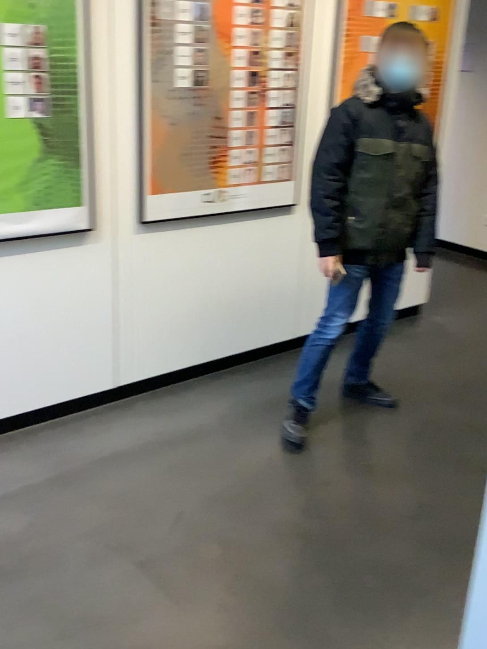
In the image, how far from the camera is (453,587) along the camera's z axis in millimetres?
2363

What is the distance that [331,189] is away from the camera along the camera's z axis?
2.91 metres

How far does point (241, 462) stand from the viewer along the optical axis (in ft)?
9.69

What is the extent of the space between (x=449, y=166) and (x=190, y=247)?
201 centimetres

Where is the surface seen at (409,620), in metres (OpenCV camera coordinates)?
(0.49, 0.88, 2.19)

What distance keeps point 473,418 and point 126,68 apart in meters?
2.21

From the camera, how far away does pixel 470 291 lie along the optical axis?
4.98m

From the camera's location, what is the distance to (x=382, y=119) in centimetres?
284

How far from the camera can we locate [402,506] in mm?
2705

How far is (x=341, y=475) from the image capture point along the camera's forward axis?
2886 millimetres

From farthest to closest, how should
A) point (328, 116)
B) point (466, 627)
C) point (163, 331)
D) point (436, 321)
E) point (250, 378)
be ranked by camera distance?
point (436, 321)
point (250, 378)
point (163, 331)
point (328, 116)
point (466, 627)

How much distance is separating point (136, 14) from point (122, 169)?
0.62 meters

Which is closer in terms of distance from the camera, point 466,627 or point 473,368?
point 466,627

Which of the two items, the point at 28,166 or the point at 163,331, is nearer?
the point at 28,166

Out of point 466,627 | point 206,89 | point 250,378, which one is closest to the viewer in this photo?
point 466,627

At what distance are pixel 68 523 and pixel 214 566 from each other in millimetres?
542

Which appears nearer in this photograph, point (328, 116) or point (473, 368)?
point (328, 116)

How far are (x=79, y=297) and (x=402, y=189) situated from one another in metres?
1.44

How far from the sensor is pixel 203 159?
3.24 m

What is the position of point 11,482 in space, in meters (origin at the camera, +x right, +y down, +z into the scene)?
(-0.87, 0.59, 2.74)

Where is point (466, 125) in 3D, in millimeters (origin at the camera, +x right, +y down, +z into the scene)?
(1342, -1194, 4229)

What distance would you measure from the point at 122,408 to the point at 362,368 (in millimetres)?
1123

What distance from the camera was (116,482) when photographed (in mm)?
2772
